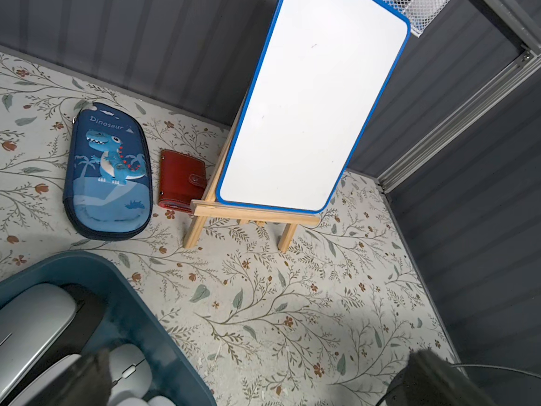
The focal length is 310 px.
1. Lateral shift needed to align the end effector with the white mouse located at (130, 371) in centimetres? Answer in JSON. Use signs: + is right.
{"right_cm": -12.7}
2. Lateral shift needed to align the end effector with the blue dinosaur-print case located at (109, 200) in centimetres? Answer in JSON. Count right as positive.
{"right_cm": -18.9}
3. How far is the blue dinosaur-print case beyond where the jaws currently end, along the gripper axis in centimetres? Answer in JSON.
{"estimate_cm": 30.1}
